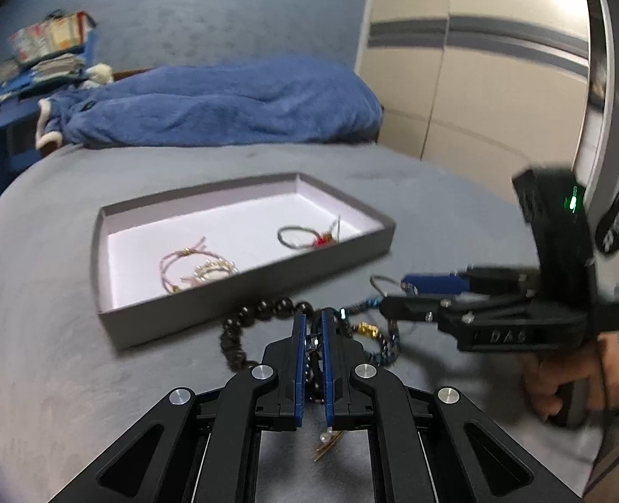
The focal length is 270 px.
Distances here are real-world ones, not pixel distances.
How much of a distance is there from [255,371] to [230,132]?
0.94 m

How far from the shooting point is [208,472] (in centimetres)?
3.9

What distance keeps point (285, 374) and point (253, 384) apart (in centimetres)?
1.2

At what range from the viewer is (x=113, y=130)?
652 mm

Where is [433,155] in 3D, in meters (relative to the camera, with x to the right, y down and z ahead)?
(0.742, -0.582, 1.421)

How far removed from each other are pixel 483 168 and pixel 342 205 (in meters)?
1.23

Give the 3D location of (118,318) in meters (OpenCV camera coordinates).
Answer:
(-0.116, 0.040, 0.128)

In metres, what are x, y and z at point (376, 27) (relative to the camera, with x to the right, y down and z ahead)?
(0.504, -1.733, 1.480)

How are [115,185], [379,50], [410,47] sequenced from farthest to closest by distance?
[379,50] > [410,47] > [115,185]

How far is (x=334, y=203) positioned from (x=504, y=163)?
120.5cm

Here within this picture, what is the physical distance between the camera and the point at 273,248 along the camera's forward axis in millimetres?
276

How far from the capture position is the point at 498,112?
0.96 meters

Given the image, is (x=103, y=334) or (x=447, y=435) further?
(x=103, y=334)

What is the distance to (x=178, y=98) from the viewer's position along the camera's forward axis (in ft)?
2.56

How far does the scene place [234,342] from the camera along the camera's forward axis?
6.34 inches

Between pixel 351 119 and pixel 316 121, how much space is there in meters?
0.14

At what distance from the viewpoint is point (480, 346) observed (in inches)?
4.37

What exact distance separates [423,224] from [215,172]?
1.277 ft

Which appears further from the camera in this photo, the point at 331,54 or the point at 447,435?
the point at 331,54

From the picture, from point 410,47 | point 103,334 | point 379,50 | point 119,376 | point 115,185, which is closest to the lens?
point 119,376

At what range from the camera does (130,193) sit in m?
0.37

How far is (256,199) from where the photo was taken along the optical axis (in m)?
0.37
